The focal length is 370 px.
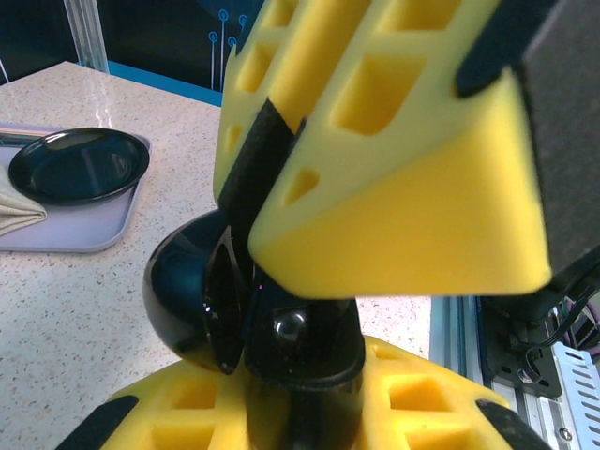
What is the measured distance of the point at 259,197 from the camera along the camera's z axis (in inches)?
2.67

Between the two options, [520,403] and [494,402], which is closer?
[494,402]

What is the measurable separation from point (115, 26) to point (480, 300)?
76.4 cm

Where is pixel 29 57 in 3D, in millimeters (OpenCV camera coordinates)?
(-456, -282, 610)

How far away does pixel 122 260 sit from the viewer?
370 mm

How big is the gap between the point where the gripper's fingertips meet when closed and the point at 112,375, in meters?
0.261

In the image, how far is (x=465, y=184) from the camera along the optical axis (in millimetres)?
36

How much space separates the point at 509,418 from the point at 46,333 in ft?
1.155

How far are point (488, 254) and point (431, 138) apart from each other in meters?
0.018

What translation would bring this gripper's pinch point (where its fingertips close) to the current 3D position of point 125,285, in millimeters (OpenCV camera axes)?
(-170, 24, 256)

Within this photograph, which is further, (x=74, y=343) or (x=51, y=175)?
(x=51, y=175)

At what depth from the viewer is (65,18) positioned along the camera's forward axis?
0.648m

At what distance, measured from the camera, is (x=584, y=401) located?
33.5 centimetres

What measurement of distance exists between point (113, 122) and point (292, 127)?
0.579 metres

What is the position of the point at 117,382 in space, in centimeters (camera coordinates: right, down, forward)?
(-14.3, 12.5, 28.5)

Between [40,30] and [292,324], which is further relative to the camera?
[40,30]

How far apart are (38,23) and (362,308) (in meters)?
0.697

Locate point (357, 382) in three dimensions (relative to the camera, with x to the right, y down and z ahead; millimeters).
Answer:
(10, 27, 61)

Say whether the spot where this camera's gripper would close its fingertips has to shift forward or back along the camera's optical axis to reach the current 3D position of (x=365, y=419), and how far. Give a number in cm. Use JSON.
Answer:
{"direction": "back", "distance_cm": 2.9}

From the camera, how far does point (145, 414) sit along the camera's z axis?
0.062 metres

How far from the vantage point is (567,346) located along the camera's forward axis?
386 mm

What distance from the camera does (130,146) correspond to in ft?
1.549

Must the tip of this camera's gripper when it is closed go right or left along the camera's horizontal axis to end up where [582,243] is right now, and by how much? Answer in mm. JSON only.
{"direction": "right", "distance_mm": 36}

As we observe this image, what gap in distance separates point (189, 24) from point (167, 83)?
4.62 inches

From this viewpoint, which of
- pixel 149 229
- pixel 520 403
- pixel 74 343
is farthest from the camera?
pixel 149 229

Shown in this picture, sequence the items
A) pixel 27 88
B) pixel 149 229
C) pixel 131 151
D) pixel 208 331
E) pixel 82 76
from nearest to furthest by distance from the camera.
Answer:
pixel 208 331 < pixel 149 229 < pixel 131 151 < pixel 27 88 < pixel 82 76

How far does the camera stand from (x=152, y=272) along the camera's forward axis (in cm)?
5.8
